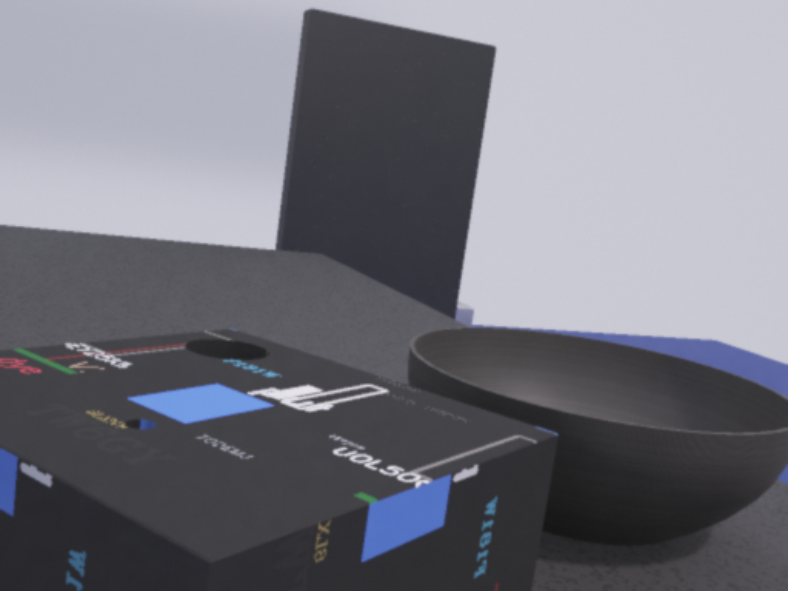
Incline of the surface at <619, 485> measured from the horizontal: 68 deg
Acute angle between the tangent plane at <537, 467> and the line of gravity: 0 deg
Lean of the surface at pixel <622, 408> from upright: 32 deg
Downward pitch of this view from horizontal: 9 deg
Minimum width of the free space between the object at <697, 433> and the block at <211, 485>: 4 cm
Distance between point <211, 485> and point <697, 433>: 20 cm
